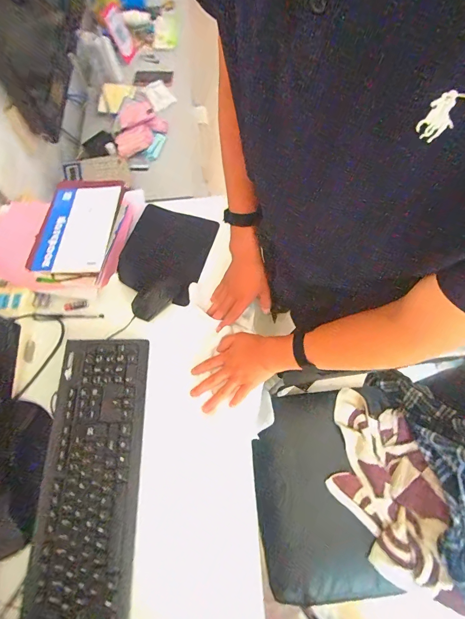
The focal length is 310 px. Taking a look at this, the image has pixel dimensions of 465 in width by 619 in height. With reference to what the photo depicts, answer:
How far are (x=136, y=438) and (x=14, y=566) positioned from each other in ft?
0.831

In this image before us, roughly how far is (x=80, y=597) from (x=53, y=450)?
20.8 centimetres

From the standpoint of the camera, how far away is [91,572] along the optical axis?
46.9 cm

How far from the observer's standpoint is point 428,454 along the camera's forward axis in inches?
28.07

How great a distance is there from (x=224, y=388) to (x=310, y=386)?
0.390 m

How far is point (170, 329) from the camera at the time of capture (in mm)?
630

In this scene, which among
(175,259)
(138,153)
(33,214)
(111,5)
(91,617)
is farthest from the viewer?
(111,5)

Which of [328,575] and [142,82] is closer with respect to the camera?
[328,575]

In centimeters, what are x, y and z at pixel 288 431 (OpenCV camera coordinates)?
(15.3, 33.3, 85.2)

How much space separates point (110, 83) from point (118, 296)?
89.8cm

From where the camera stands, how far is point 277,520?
76.4 cm

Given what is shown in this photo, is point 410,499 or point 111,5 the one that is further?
point 111,5

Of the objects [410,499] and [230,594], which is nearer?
[230,594]

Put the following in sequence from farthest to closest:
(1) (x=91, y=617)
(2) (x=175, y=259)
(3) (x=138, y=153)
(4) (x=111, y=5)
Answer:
1. (4) (x=111, y=5)
2. (3) (x=138, y=153)
3. (2) (x=175, y=259)
4. (1) (x=91, y=617)

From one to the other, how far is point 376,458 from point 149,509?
541mm

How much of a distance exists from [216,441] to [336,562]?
0.460 metres

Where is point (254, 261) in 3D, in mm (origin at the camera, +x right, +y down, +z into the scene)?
(38, -81, 533)

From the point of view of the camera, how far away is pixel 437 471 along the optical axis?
0.686 m

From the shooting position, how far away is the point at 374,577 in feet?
2.290

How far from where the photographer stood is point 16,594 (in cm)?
48.3

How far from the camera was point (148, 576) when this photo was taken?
0.479 m

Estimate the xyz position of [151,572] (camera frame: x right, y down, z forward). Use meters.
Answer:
(-0.124, 0.403, 0.482)

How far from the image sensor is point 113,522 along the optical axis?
49.6 cm
